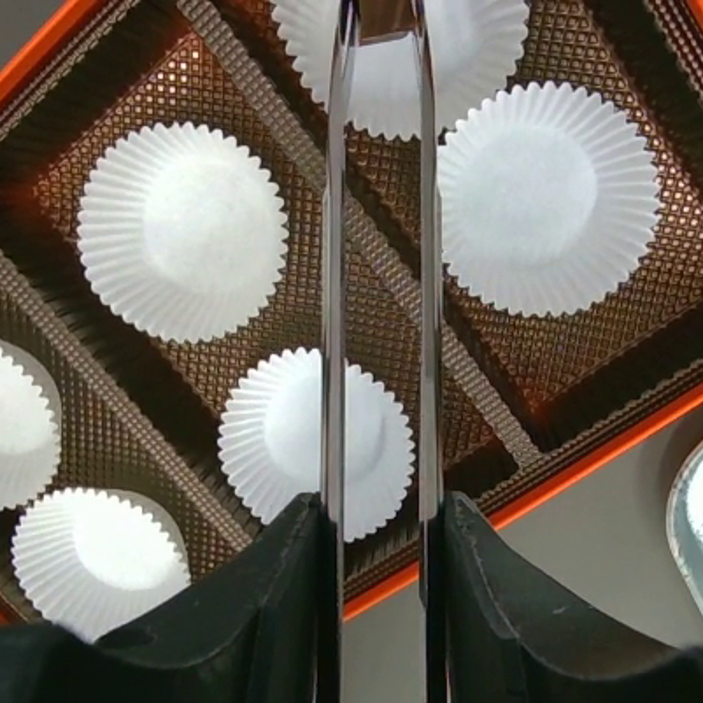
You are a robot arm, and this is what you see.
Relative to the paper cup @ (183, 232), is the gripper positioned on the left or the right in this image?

right

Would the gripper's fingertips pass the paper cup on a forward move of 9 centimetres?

nope

